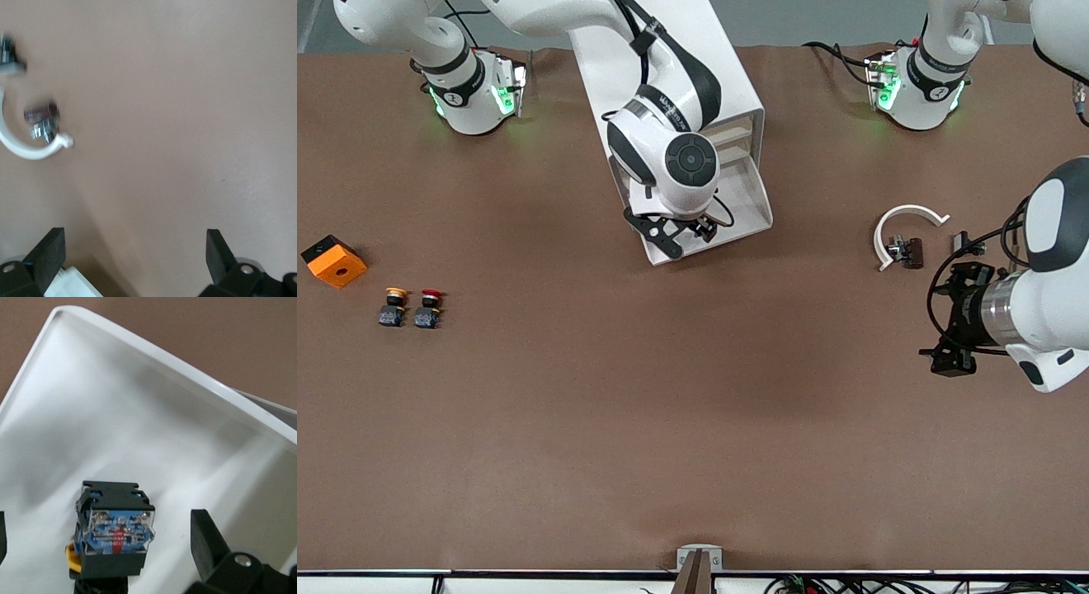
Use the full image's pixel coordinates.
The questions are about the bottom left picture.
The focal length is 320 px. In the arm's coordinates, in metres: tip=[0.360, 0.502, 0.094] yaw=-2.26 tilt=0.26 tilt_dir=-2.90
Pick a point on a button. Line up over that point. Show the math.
Button: pixel (115, 530)
Going straight down, the gripper lands at: (98, 517)
Error right in the picture ≈ 0.007 m
Error up in the picture ≈ -0.001 m
Picture right, in the arm's axes = (cos(yaw), sin(yaw)) = (cos(-2.26), sin(-2.26)) = (-0.636, -0.772)
Picture up, in the arm's axes = (-sin(yaw), cos(yaw)) = (0.772, -0.636)
Move = error right × picture right + error up × picture up = 0.007 × (-0.636, -0.772) + (-0.001) × (0.772, -0.636) = (-0.005, -0.005) m
Goal = tip + move = (0.360, 0.502) + (-0.005, -0.005) = (0.355, 0.497) m
Distance to move = √((-0.005)² + (-0.005)²) = 0.007 m
Lined up to begin with (within 0.02 m)? 0.007 < 0.02, so yes
